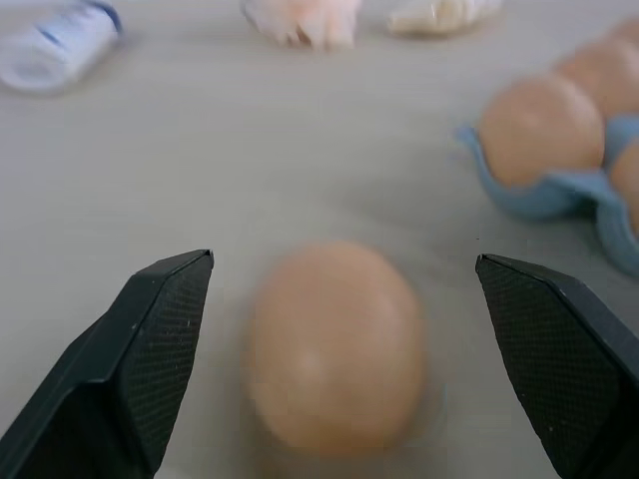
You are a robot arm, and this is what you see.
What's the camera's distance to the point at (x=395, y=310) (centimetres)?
9.5 cm
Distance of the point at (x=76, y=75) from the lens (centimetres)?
26.5 cm
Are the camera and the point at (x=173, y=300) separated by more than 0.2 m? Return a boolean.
false
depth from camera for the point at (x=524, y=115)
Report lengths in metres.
0.143 m
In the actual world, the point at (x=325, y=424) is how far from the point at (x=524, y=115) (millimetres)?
128 mm
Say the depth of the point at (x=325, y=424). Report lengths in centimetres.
8.1 cm
